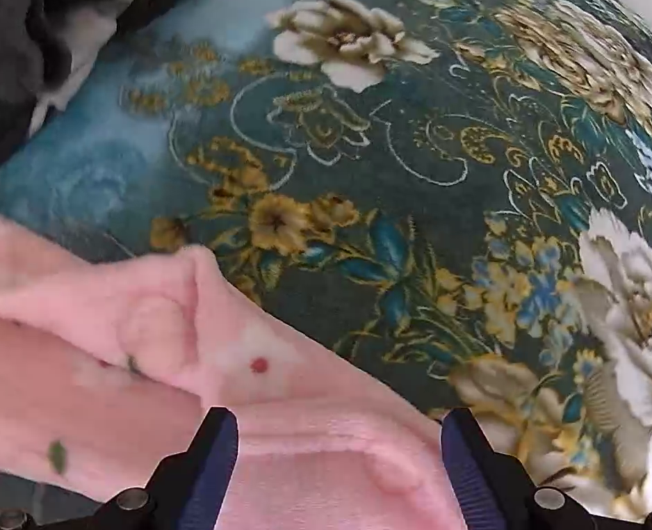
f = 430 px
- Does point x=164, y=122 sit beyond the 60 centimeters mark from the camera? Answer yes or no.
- no
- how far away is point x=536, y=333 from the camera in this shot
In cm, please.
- Roughly 25.6 centimeters from the viewpoint.
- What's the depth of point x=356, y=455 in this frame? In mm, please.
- I'd estimate 169 millimeters.
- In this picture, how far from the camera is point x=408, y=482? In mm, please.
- It's 164 millimeters away.
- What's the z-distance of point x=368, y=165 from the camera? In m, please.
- 0.294 meters from the camera.
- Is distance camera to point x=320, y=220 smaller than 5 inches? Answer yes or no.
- no
